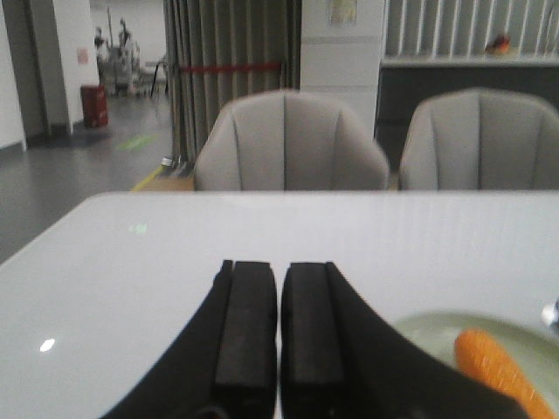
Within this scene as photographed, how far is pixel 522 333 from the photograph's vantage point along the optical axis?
0.406m

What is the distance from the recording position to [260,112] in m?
1.138

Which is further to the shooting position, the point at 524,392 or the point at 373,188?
the point at 373,188

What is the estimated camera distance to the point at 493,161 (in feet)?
3.807

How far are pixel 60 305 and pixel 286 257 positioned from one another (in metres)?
0.293

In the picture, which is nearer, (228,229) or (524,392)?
(524,392)

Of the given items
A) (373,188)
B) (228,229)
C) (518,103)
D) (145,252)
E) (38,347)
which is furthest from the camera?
(518,103)

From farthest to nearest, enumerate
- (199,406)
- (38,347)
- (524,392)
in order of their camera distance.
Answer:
(38,347)
(524,392)
(199,406)

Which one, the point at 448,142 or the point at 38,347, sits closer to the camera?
the point at 38,347

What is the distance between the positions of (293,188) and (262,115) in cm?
21.2

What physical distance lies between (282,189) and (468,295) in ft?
2.320

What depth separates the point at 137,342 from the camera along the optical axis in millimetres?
439

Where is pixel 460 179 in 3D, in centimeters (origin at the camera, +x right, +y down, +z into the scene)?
(48.9, -2.9, 116.5)

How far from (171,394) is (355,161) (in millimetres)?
1052

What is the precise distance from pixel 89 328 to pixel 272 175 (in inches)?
29.41

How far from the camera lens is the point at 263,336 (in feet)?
0.272

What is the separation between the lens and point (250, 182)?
1.135 m

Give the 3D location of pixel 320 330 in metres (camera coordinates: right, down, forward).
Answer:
(0.008, 0.029, 0.088)

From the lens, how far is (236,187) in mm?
1104

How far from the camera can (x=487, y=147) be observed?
1164mm

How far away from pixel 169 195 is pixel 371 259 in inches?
18.35

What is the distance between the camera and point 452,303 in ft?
1.643

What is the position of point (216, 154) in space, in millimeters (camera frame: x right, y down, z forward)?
(-159, -87, 1061)
